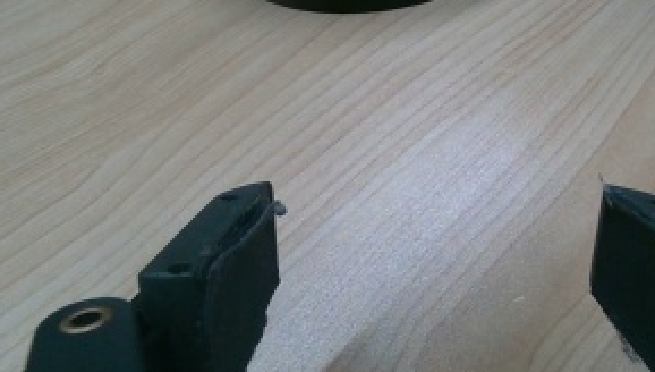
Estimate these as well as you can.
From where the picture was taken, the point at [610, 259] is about 3.3 inches away.
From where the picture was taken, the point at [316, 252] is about 5.5 inches away.
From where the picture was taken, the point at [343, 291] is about 5.2 inches away.
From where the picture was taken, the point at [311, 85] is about 7.1 inches away.
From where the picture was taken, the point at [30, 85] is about 8.2 inches away.
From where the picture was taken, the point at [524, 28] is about 7.0 inches away.
